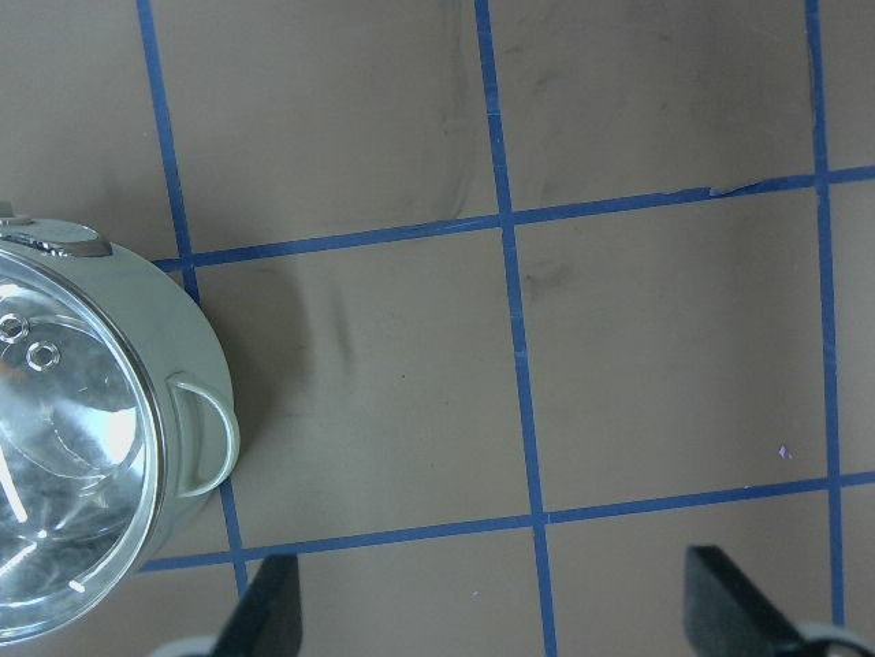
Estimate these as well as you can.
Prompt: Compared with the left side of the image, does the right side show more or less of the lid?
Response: less

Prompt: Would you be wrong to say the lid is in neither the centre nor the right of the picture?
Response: no

